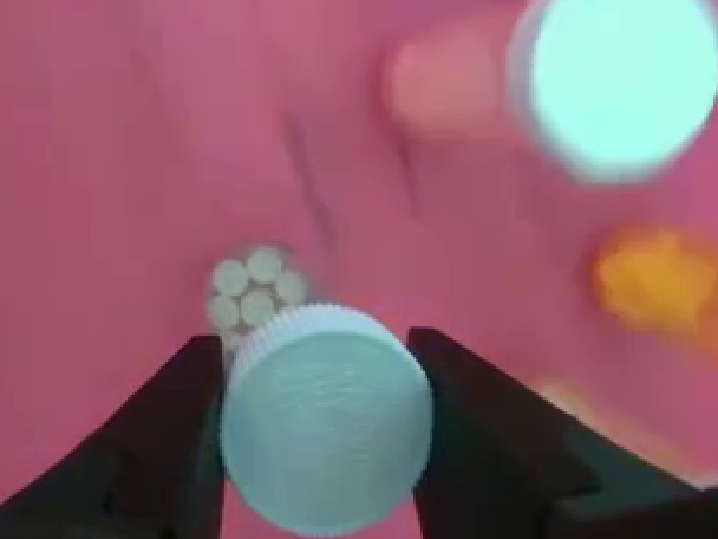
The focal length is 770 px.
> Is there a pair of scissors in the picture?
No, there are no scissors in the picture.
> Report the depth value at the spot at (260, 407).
0.091 m
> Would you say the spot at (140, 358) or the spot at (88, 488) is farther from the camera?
the spot at (140, 358)
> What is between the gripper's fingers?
A round white cap with ridged edges
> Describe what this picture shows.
Two dark gripper fingers are around a round, pale ridged cap above a pink surface, with a cluster of small pale discs beside it and a blurry white-topped object and an orange object to the right.
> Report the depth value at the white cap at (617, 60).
0.107 m
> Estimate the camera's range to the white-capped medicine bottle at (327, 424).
0.093 m
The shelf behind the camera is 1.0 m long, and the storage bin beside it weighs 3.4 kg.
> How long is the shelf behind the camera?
1.0 m
